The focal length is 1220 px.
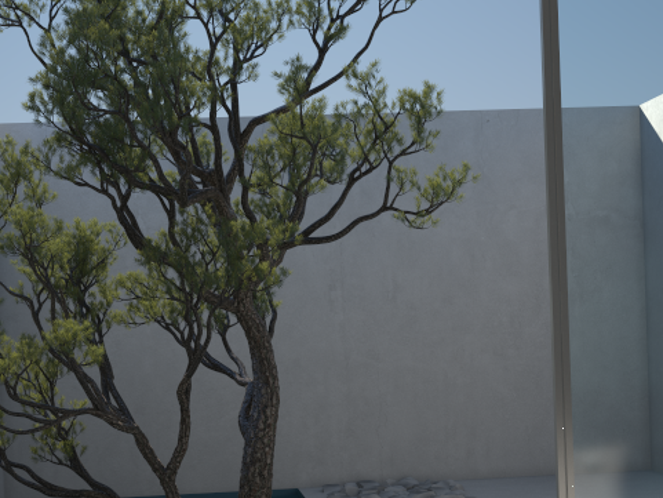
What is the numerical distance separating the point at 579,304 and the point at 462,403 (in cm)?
599

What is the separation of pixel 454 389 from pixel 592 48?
606 cm

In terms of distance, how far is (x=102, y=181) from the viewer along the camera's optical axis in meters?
5.31

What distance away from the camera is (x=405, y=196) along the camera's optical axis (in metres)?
9.18

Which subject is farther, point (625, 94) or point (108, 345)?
point (108, 345)

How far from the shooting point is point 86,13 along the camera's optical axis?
4731mm

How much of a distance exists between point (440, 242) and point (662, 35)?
591cm

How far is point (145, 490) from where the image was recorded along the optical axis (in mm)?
8783

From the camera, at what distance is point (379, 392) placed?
29.7 feet

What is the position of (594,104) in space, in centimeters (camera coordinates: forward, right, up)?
(327, 68, 37)

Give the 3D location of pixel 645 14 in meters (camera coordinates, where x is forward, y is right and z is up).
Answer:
(3.30, 0.82, 0.61)

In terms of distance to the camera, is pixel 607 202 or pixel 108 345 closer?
pixel 607 202

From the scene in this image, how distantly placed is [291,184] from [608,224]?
219 cm

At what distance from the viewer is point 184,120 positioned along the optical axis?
490 centimetres

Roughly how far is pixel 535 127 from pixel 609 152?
616cm

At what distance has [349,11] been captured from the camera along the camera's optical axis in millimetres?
5650

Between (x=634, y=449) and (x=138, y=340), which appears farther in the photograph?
(x=138, y=340)

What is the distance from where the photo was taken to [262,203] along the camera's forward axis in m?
6.56

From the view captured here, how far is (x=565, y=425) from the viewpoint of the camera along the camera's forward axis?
3.19 meters

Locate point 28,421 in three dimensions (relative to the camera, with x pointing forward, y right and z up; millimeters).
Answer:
(8708, -2206, -1249)

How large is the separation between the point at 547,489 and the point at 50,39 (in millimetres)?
4892
